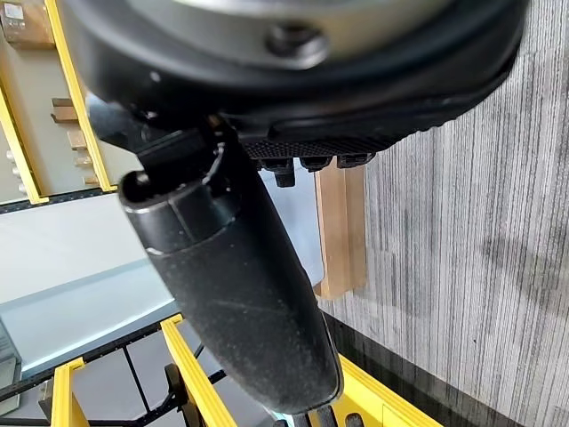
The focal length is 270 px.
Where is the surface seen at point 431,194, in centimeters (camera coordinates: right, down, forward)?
(35.4, -7.0, 65.0)

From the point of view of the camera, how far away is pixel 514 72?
0.473m

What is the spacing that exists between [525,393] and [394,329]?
1.091ft

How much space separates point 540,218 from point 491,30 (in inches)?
24.72

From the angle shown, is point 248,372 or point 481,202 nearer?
point 248,372

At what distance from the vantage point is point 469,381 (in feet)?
2.298

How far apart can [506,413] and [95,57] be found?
0.955m

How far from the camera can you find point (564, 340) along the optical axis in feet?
1.690

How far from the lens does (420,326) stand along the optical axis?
2.561 ft

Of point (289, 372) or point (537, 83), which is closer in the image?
point (289, 372)

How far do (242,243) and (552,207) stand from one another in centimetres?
64.1

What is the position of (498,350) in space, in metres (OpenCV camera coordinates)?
(0.495, 0.297, 0.623)

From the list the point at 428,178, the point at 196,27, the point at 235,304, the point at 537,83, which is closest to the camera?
the point at 196,27

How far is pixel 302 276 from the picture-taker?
0.072 m

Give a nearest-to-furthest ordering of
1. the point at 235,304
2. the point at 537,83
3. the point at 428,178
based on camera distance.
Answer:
the point at 235,304 < the point at 537,83 < the point at 428,178

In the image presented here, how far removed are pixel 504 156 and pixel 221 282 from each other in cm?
65.0

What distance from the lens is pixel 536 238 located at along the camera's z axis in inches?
20.12

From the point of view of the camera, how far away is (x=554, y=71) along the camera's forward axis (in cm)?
43.1

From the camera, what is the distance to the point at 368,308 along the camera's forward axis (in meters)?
0.928

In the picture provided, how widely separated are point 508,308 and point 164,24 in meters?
0.773

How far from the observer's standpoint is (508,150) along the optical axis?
509mm

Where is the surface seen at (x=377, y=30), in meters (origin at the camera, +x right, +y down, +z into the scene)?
(0.014, -0.030, 0.041)

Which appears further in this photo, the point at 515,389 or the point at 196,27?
the point at 515,389
